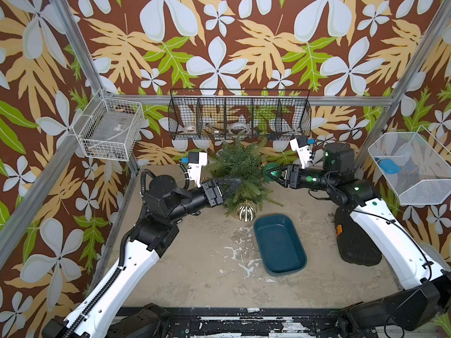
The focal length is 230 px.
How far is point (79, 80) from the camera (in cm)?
82.2
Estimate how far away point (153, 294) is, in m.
0.834
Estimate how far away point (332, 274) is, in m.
0.882
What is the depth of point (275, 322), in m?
0.778
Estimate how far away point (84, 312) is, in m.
0.393
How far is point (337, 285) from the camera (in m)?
0.857
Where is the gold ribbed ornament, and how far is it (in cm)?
(246, 211), 75.4 cm
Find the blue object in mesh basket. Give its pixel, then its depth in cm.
(390, 166), 87.7 cm
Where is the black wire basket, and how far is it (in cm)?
(226, 113), 99.0 cm
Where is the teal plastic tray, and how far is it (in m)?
(281, 247), 0.947 m
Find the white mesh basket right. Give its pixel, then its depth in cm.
(419, 173), 83.1 cm
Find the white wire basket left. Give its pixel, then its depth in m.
(107, 127), 0.876 m
